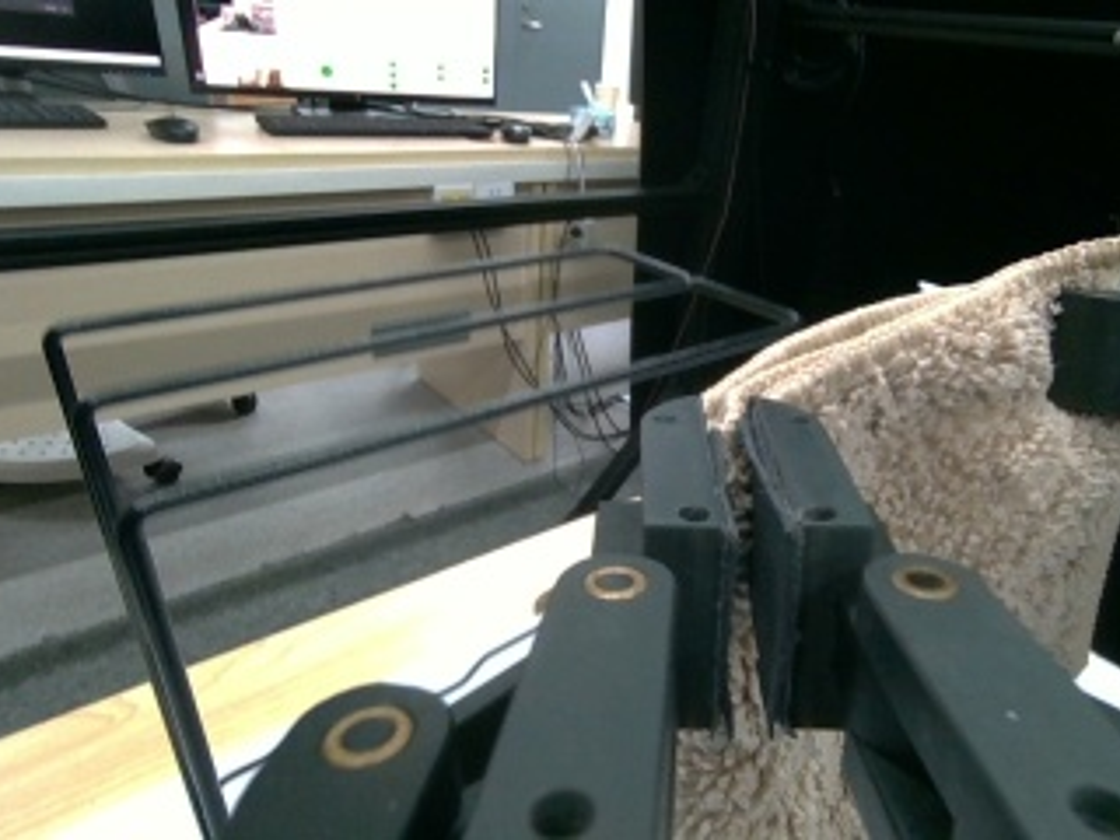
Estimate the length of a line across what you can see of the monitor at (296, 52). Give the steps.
True size ≈ 60.8 cm
Opposite edges: (187, 52), (495, 52)
Size in pixels = 495 − 187 = 308 px
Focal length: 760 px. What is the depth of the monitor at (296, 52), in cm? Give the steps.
Distance from the camera = focal length × true size ÷ size in pixels = 760 × 60.8 ÷ 308 = 150.0 cm
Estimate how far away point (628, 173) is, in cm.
167.2
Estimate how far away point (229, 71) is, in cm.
141.4
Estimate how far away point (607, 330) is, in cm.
187.6
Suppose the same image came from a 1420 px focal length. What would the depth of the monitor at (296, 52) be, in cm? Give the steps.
Distance from the camera = focal length × true size ÷ size in pixels = 1420 × 60.8 ÷ 308 = 280.3 cm
